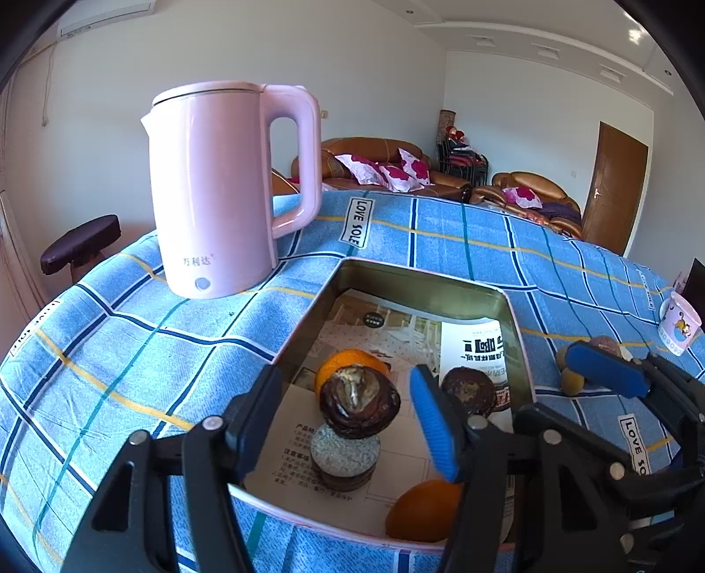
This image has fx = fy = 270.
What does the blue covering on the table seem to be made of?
It seems to be made of fabric.

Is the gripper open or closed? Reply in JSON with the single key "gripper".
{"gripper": "open"}

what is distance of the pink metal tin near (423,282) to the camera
Depth: 22.9 cm.

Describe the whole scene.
A table with a checked cloth holds a kettle and an open tin lined with printed paper, with several dark round items and orange items inside the tin. Behind the table is a living room with brown sofas, patterned cushions and a wooden door. Gripper fingers reach in from the bottom of the view.

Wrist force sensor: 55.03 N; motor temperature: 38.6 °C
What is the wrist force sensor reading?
The wrist force sensor reads 55.03 N.

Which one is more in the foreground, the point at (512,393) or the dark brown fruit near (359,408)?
The dark brown fruit near (359,408) sits closer.

